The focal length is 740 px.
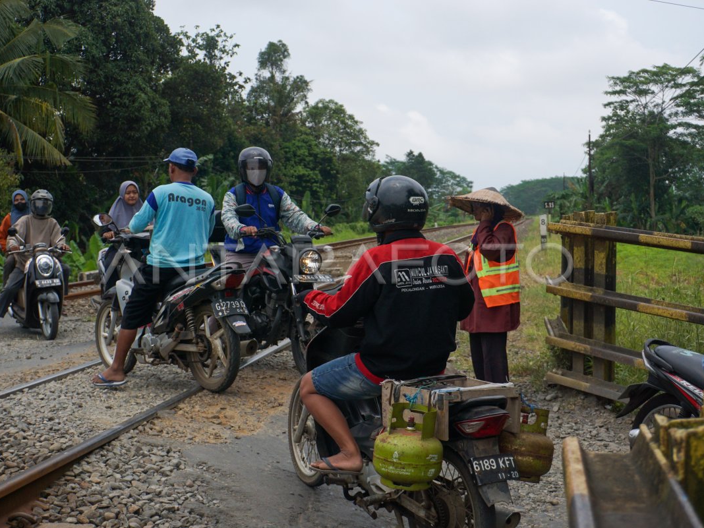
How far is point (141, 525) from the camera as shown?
383 centimetres

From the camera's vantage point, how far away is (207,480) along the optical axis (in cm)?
450

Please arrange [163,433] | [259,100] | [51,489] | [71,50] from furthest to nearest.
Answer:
[259,100] > [71,50] > [163,433] > [51,489]

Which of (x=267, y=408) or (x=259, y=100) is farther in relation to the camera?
(x=259, y=100)

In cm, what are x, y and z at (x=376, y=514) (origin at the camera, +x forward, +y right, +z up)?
(383, 12, -129)

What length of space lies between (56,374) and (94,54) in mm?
22380

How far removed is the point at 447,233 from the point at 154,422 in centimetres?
4092

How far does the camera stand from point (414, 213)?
12.2 feet

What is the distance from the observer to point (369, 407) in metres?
4.01

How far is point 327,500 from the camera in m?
4.43

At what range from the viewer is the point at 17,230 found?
33.4 feet

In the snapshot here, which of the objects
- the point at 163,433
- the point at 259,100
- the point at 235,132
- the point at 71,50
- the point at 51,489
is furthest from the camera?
the point at 259,100

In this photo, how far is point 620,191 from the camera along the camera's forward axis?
46.4 meters

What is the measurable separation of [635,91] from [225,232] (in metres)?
43.3

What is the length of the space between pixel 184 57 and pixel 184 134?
134 inches

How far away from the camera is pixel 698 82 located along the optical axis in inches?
1628

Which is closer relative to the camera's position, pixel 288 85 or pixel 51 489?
pixel 51 489

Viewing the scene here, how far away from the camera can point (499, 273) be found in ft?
19.1

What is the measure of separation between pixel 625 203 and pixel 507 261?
41897mm

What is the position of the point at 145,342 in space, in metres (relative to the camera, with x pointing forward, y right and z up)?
(6.68, -1.87, -0.71)

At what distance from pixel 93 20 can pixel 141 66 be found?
96.8 inches

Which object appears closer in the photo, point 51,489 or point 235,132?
point 51,489

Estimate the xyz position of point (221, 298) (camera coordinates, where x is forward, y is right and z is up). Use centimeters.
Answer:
(622, -110, -29)
